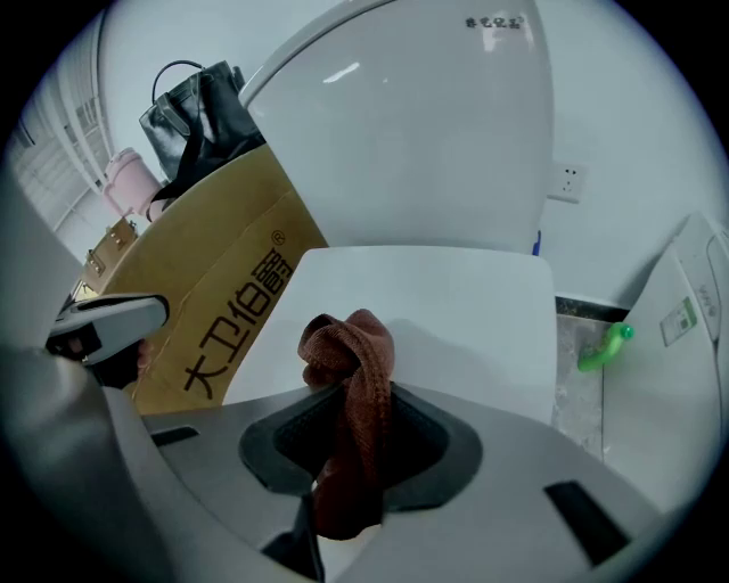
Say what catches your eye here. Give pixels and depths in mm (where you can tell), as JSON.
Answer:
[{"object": "brown cloth", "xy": [352, 371]}, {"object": "tall tank", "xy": [422, 125]}, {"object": "toilet", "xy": [424, 297], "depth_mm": 171}]

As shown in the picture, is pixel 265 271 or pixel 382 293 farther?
pixel 265 271

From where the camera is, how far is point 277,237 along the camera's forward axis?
0.346 metres

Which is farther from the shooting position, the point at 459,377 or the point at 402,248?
the point at 402,248

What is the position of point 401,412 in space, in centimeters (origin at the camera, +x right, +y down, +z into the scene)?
(1.8, 5.9, 7.7)

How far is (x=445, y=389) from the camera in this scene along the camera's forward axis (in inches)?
4.92

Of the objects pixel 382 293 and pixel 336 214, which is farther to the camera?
pixel 336 214

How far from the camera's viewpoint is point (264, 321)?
0.346 m

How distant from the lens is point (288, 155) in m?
0.197

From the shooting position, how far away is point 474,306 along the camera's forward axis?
14.6 centimetres

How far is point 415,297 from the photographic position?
6.90 inches

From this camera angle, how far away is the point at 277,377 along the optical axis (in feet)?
0.637

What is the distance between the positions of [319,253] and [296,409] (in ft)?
0.823

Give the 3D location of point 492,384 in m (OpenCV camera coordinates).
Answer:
(0.102, 0.071, 0.111)

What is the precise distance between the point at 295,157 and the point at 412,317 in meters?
0.265

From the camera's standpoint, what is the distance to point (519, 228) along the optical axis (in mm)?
153

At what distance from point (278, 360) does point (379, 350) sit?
17.3cm

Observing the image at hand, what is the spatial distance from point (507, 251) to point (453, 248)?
0.083 m
